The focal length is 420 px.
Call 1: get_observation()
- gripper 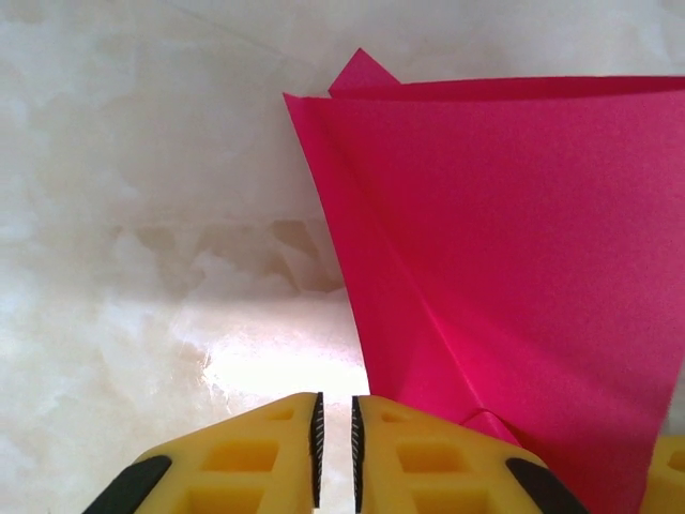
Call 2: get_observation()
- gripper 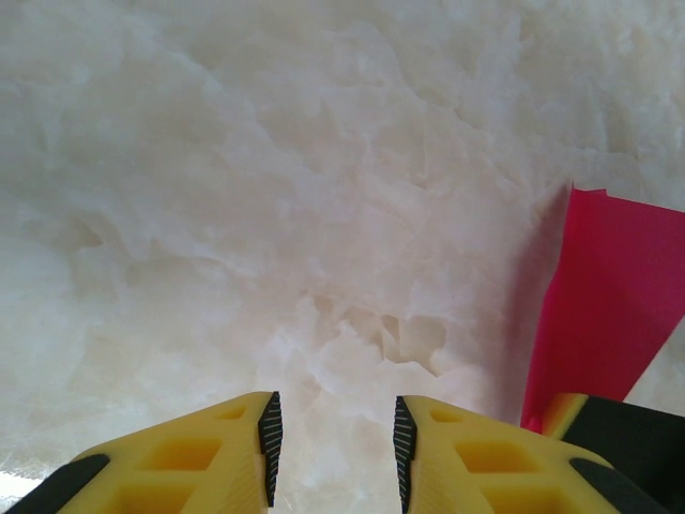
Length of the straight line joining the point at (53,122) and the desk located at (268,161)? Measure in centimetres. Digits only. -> 8
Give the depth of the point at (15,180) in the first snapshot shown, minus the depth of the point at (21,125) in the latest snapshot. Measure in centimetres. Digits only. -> -3
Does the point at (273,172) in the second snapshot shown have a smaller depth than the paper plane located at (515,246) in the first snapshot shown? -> nope
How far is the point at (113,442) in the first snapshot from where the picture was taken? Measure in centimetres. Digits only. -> 13
